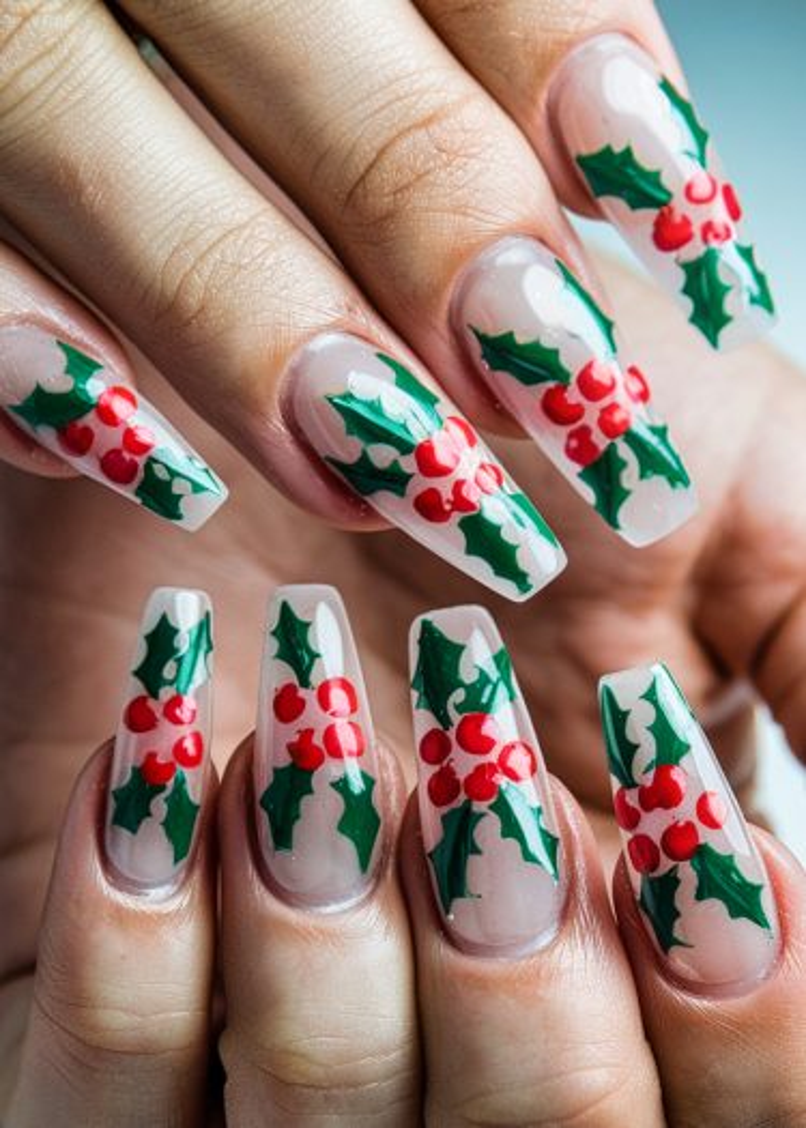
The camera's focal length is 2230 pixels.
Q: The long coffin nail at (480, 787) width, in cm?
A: About 0.9 cm.
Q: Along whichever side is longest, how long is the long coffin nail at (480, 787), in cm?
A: About 2.6 cm.
